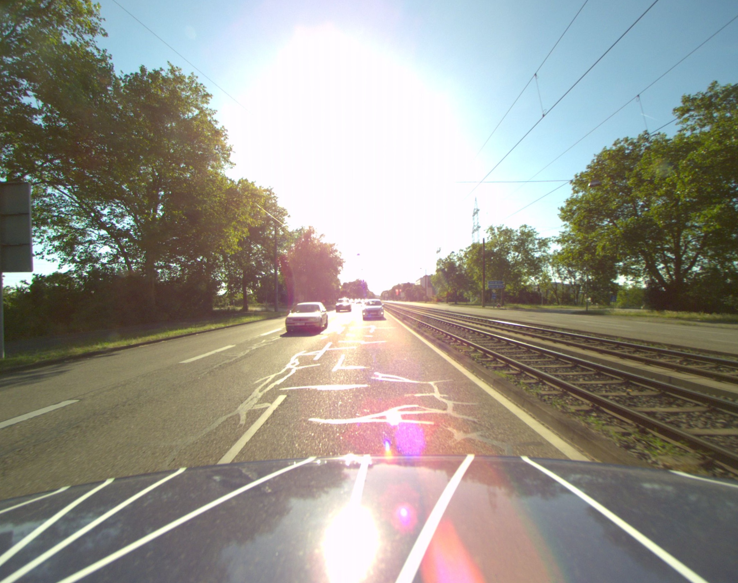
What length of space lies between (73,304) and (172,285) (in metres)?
6.91

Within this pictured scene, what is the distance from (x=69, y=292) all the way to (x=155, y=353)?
18.2 metres

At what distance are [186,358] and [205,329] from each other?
825 cm

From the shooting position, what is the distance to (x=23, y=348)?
446 inches

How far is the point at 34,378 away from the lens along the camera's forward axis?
7.13 meters

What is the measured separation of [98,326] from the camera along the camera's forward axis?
1765 centimetres

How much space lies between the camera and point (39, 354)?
33.3 feet

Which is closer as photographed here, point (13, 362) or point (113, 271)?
point (13, 362)

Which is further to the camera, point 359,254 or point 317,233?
point 317,233

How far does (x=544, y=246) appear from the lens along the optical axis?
51143 mm

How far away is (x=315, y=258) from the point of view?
62.1 m

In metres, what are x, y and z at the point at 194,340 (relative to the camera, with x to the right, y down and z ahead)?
(-7.73, 2.18, 13.48)

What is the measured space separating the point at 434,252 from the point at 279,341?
35429 millimetres

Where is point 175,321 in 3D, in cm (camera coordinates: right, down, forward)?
(-1577, 245, 2478)

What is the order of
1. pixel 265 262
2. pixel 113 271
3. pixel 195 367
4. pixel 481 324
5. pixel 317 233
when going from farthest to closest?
pixel 317 233 > pixel 265 262 > pixel 113 271 > pixel 481 324 > pixel 195 367

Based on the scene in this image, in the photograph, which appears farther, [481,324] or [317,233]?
[317,233]

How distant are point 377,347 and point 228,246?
49.3 feet

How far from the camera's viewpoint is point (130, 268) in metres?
23.0

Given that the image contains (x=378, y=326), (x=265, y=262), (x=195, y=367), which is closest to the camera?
(x=195, y=367)

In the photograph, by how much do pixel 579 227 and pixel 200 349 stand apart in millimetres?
34585

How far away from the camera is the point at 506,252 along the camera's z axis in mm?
52917

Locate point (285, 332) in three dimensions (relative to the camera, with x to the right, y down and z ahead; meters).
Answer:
(-4.34, 2.13, 15.86)

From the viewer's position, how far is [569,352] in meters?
9.24
